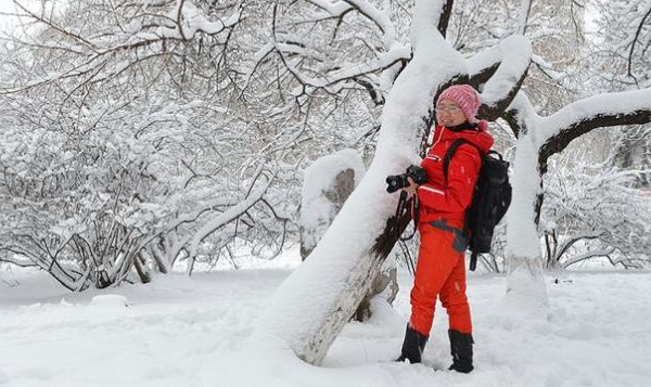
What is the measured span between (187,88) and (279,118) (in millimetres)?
1279

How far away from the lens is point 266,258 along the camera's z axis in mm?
13011

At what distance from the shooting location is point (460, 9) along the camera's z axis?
8.91 metres

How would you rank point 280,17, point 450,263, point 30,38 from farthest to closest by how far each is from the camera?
point 280,17
point 30,38
point 450,263

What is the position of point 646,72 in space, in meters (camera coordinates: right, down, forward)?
(5.29, -2.01, 10.18)

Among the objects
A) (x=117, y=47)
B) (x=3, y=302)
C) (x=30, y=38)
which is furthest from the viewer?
(x=3, y=302)

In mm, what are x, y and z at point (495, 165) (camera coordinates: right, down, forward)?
(1025, -170, 3730)

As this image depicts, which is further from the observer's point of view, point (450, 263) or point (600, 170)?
point (600, 170)

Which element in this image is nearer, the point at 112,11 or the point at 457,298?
the point at 457,298

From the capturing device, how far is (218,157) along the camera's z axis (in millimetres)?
11800

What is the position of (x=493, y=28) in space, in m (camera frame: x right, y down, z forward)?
(2.59, -2.55, 9.52)

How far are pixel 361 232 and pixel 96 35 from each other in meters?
3.18

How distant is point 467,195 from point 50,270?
24.8ft

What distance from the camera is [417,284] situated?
378 cm

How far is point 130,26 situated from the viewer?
200 inches

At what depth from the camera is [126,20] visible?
17.8ft

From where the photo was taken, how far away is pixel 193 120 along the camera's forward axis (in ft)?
34.2

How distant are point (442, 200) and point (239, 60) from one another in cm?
426

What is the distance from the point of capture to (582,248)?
588 inches

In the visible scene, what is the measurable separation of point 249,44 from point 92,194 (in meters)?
3.08

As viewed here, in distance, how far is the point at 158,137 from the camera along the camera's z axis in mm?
9281

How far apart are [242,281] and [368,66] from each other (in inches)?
241

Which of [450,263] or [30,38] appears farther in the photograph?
[30,38]
